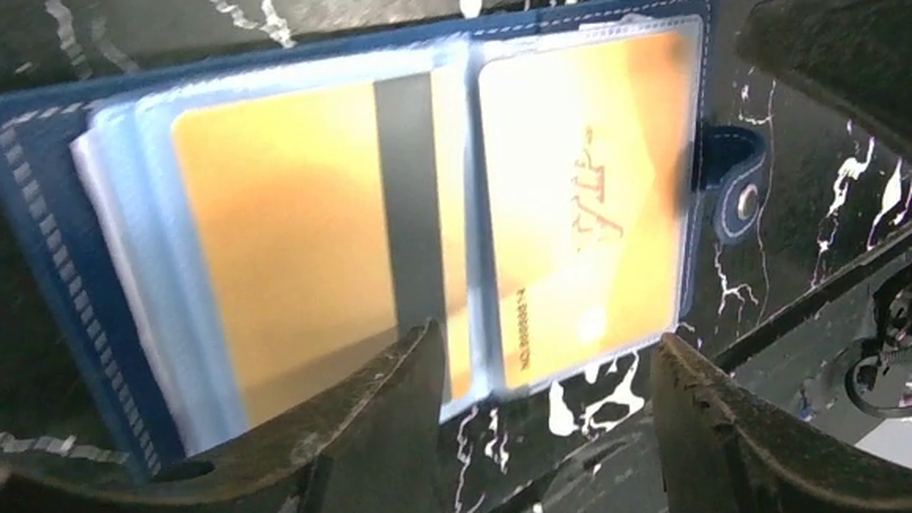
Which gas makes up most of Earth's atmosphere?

Nitrogen

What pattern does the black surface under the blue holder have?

White marble-like veins

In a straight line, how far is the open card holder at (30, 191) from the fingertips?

95 mm

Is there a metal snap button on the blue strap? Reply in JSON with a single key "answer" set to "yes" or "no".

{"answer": "yes"}

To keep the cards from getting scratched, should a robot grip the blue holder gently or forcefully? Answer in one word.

Gently

